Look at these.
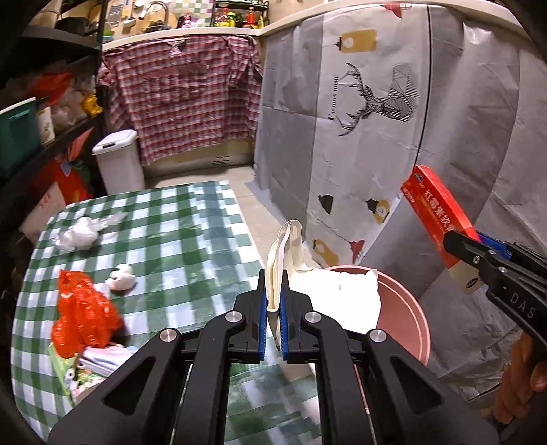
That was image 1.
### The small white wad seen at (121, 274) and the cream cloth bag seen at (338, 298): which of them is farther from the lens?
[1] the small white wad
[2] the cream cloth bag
1

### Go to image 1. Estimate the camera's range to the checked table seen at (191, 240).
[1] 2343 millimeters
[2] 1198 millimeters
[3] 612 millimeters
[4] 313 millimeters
4

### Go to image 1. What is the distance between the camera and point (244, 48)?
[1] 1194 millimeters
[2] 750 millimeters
2

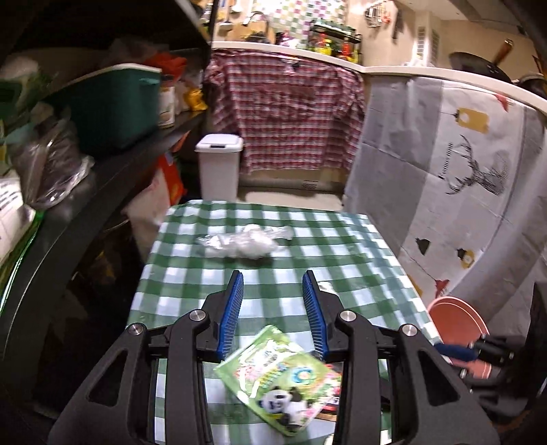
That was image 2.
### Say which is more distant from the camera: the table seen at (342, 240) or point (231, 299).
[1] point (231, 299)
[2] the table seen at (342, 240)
2

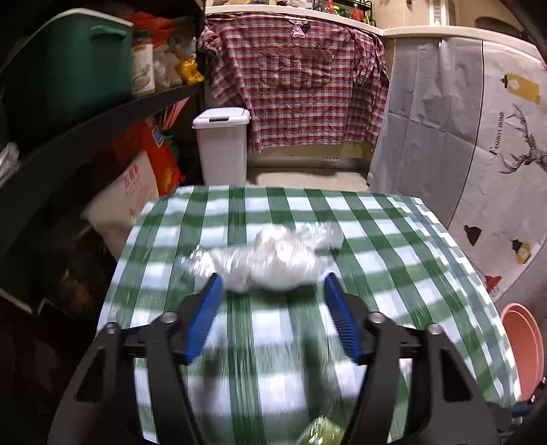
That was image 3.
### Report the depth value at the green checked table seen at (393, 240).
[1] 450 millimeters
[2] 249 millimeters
2

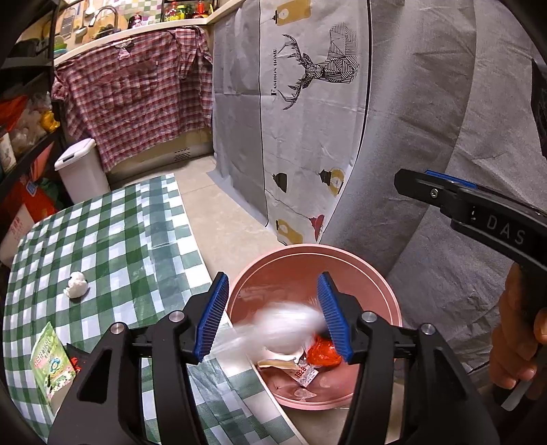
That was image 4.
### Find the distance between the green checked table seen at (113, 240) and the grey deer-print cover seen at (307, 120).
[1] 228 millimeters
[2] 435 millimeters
2

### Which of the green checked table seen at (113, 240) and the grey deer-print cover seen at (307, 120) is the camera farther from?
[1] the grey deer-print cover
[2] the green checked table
1

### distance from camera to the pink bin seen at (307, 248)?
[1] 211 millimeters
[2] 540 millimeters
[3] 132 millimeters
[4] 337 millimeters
4

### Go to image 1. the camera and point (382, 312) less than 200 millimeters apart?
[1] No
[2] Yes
1

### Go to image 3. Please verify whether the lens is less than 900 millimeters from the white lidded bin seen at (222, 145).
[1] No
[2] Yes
2

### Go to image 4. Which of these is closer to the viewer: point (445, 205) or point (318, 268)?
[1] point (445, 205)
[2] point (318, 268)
1

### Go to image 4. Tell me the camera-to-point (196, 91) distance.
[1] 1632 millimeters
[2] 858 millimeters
2

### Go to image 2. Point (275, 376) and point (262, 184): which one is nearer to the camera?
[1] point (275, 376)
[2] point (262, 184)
1

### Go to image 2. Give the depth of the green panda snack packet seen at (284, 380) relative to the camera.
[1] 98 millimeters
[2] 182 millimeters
2

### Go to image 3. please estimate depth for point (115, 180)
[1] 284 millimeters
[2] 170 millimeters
1

